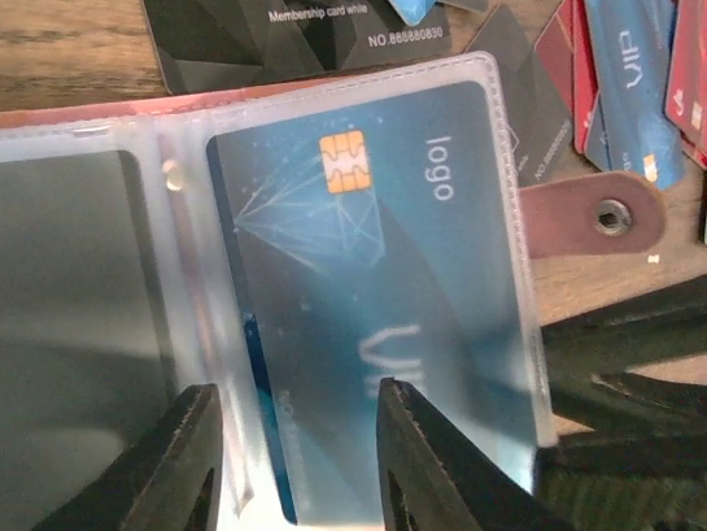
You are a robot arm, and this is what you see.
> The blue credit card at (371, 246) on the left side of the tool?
no
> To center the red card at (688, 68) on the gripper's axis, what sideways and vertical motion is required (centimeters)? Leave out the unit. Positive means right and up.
(17, 4)
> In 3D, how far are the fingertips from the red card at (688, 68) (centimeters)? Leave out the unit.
23
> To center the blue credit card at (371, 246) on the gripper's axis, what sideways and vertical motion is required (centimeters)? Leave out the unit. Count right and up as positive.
(1, 3)
